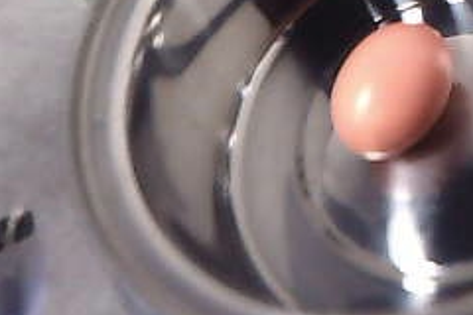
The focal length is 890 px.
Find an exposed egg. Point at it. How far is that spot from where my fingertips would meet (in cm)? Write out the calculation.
Where the fingertips would meet: at (354, 235), depth ≈ 13.4 cm
Exposed egg: at (393, 89), depth ≈ 33.5 cm
Forward = object depth − fingertip depth = 33.5 − 13.4 = 20.1 cm
Right of the fingertips ≈ 1.5 cm
Down from the fingertips ≈ -1.6 cm
Straight-line distance = √(forward² + right² + down²) = √(20.1² + 1.5² + (-1.6)²) = 20.2 cm
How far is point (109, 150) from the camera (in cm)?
31.7
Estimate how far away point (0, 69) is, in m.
0.547
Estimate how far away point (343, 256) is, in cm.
35.9
